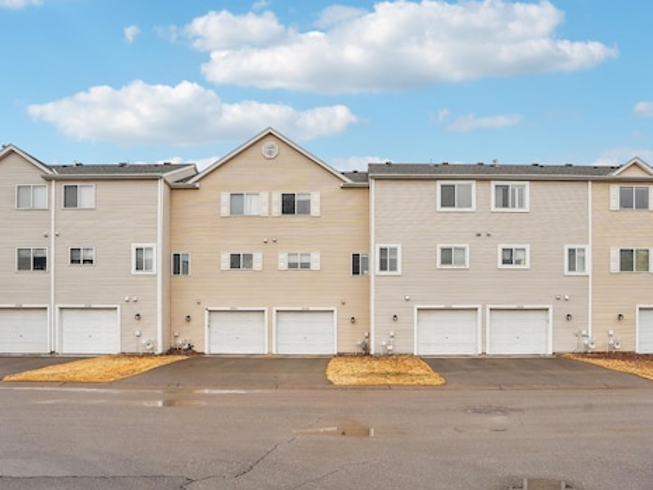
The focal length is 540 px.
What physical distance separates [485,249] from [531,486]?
19433 mm

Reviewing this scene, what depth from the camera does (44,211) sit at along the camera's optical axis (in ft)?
91.2

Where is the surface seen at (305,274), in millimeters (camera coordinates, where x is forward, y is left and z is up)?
(26786, 1001, -1462)

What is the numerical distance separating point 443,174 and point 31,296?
20879 millimetres

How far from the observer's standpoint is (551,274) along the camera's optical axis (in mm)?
25573

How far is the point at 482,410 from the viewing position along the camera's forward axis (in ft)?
42.7

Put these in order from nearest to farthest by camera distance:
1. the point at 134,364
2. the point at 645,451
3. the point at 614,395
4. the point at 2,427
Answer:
the point at 645,451 → the point at 2,427 → the point at 614,395 → the point at 134,364

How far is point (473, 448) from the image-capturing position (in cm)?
937

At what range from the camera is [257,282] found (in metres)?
27.0

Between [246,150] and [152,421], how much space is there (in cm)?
1769

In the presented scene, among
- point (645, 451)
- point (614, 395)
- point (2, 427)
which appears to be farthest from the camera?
point (614, 395)

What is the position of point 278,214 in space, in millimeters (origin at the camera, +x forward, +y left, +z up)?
(27148, 2327, 1523)

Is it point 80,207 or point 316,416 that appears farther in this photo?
point 80,207

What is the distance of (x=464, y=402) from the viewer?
1429 centimetres

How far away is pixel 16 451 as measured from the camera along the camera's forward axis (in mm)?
9548

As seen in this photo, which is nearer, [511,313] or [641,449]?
[641,449]

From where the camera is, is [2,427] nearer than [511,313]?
Yes

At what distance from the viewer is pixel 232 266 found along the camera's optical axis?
27.1 meters

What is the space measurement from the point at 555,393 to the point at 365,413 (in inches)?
254

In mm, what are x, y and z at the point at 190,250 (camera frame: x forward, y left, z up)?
(27501, 6713, -293)

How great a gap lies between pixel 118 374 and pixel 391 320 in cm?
1199

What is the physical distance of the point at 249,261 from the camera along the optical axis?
2705 centimetres

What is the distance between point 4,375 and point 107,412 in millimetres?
9424
